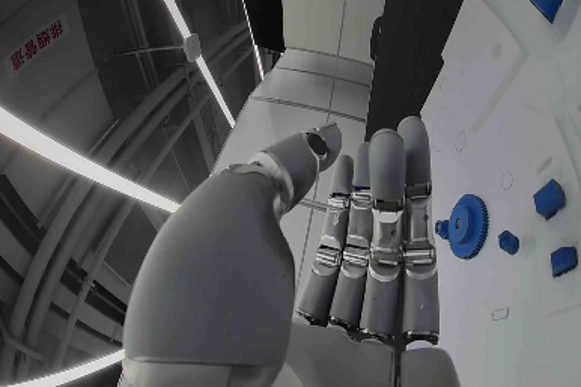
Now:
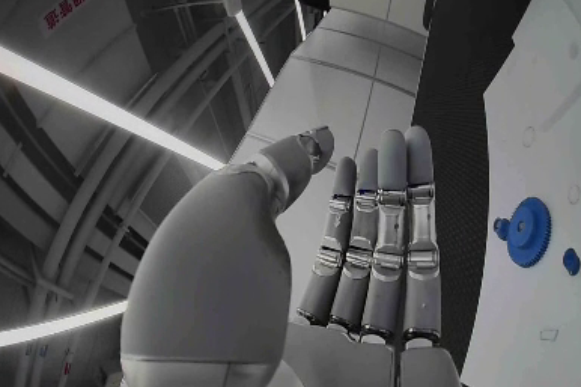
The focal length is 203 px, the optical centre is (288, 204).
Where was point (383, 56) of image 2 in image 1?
[337, 89]
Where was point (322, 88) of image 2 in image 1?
[281, 125]
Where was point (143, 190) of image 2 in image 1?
[108, 241]
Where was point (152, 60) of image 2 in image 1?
[114, 106]
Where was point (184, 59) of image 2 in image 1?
[145, 105]
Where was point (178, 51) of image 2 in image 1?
[139, 97]
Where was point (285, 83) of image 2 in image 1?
[245, 123]
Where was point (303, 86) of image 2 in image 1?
[262, 126]
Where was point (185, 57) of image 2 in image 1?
[147, 103]
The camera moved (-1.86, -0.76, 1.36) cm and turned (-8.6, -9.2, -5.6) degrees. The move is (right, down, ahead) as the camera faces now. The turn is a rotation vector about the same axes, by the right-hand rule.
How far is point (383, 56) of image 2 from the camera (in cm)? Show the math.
Match in image 1: (337, 89)
Lens distortion: too large to triangulate
Depth ≈ 172.6 cm
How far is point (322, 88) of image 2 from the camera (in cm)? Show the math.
Match in image 1: (281, 125)
Lens distortion: too large to triangulate
Depth ≈ 165.4 cm
